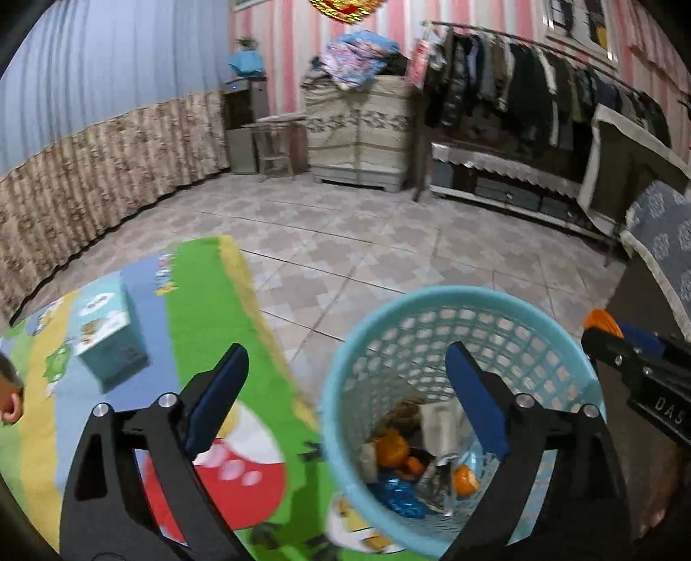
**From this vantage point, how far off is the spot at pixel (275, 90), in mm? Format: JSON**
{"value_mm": 2149}

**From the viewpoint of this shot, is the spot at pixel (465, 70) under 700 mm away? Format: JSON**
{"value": false}

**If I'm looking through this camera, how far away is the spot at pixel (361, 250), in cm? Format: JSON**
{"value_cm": 125.6}

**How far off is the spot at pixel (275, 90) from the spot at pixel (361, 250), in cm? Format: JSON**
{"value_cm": 210.0}

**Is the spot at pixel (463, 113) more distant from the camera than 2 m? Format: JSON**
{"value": false}

